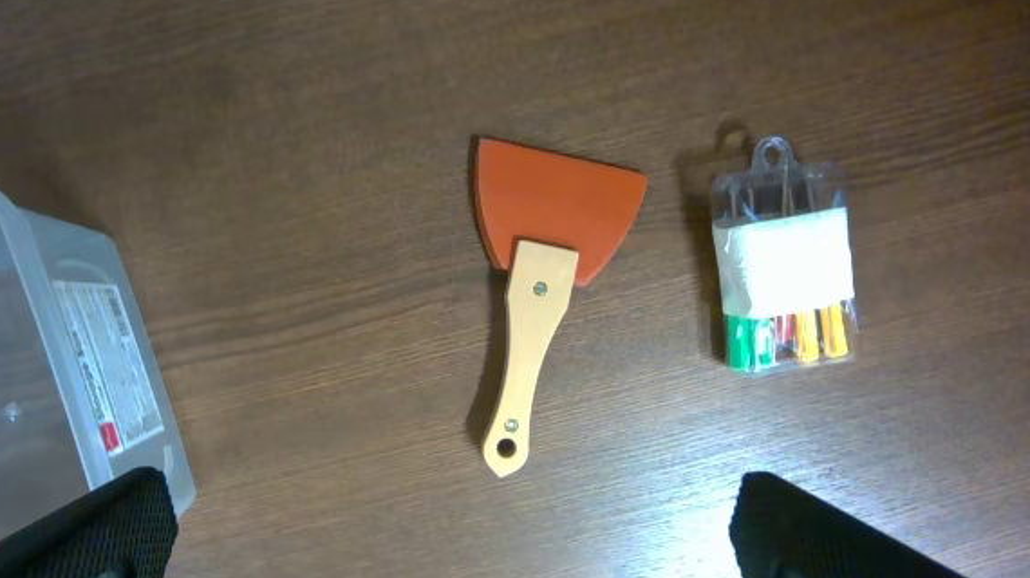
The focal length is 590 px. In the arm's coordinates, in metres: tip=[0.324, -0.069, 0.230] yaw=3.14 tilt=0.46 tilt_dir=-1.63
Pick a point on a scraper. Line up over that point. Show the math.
Scraper: pixel (537, 313)
Spot straight below the gripper: (437, 357)
Offset right in the picture ~ 0.054 m
Offset up in the picture ~ 0.025 m
Picture right, in the arm's axes = (cos(yaw), sin(yaw)) = (cos(3.14), sin(3.14)) = (-1.000, 0.002)
Picture up, in the arm's axes = (-sin(yaw), cos(yaw)) = (-0.002, -1.000)
Move = offset right * picture right + offset up * picture up = 0.054 * (-1.000, 0.002) + 0.025 * (-0.002, -1.000) = (-0.054, -0.025) m
Target = tip + move = (0.324, -0.069) + (-0.054, -0.025) = (0.270, -0.094) m
Length of the move = sqrt((-0.054)**2 + (-0.025)**2) = 0.060 m
Lined up before the move (within 0.02 m)? 0.060 >= 0.02, so no
